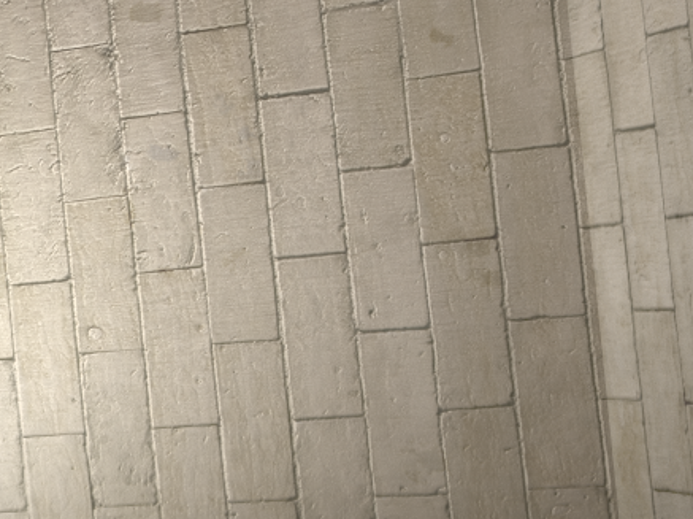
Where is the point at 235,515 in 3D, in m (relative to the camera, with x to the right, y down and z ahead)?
(-0.47, 1.09, 5.97)

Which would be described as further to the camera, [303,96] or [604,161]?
[303,96]

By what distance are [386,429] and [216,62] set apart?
1.71 meters

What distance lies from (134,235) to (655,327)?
87.5 inches

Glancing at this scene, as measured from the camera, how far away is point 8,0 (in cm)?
621

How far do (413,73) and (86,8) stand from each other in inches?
58.7

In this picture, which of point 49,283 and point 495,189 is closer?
point 495,189

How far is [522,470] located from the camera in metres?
5.70

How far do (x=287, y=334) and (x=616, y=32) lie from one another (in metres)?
1.79

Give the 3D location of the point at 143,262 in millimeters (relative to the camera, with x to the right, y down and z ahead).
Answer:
(-883, 14, 6061)

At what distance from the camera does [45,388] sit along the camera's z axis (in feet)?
20.2

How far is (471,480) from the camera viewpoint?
5.75 meters

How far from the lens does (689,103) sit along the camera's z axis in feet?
16.9

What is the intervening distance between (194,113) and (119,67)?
406 mm

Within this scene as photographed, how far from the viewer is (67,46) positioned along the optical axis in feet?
20.2

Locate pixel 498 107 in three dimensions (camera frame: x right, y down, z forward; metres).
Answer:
(0.61, -0.61, 5.72)

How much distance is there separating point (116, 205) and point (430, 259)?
4.59ft

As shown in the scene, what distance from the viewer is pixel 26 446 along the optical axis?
618cm

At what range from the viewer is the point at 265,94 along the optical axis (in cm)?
594

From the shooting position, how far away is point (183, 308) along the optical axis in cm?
602
